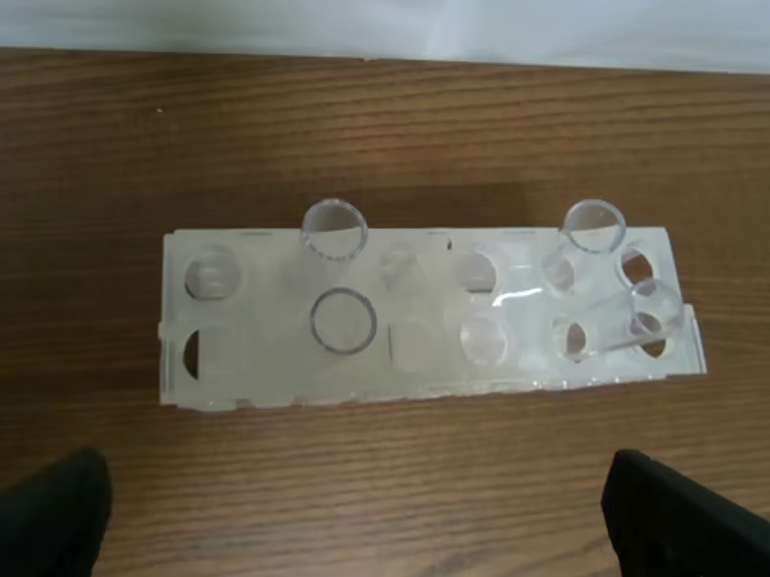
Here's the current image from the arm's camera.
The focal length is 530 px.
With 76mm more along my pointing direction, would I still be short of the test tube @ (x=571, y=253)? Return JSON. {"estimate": true}
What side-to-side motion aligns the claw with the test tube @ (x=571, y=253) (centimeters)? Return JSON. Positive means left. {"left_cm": -7.1}
